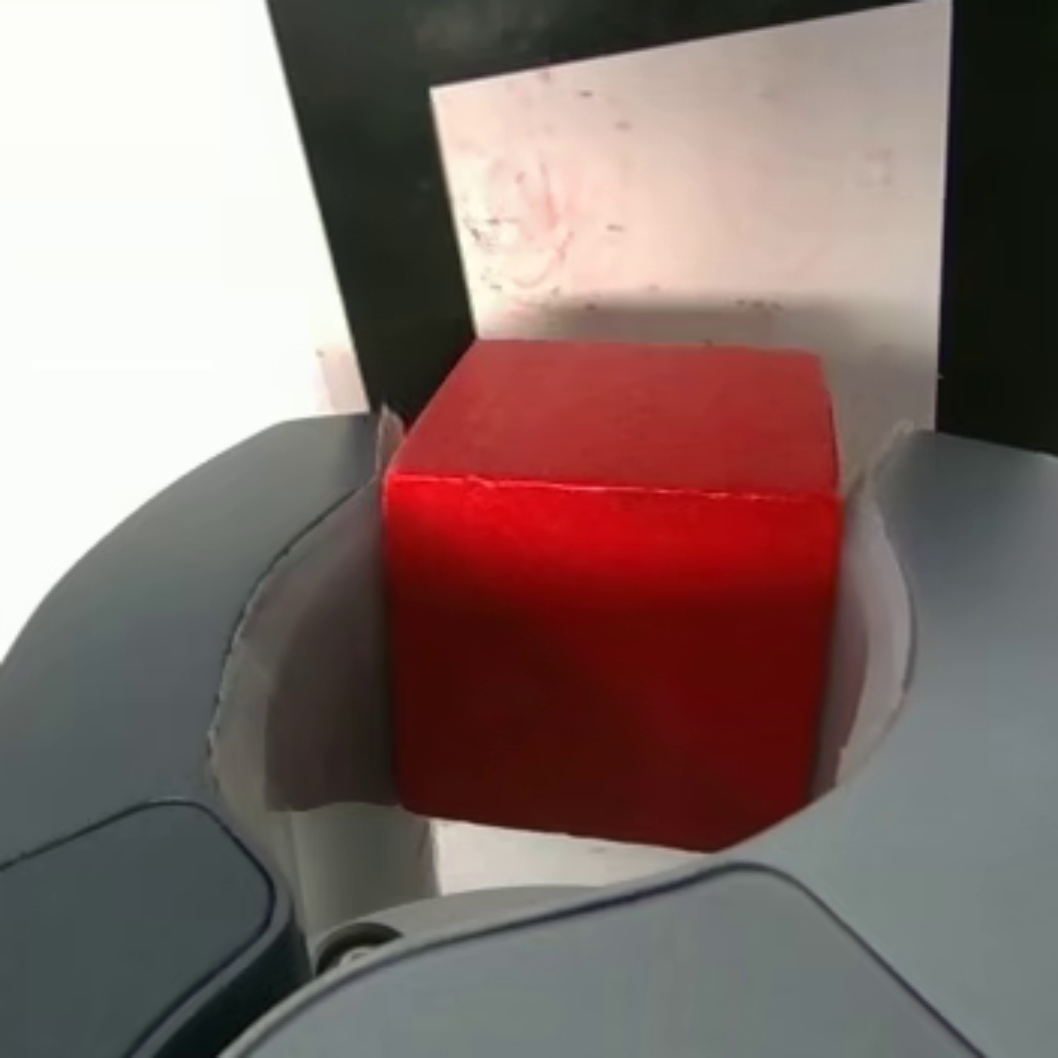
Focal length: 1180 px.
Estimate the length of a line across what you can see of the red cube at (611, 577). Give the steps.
Actual size ≈ 5.5 cm
Edge pixels: (605, 841), (617, 345)
Apparent size = √((617 - 605)² + (841 - 345)²) = 496 px
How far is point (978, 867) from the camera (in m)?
0.062
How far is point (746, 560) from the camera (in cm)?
10.1
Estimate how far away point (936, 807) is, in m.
0.066
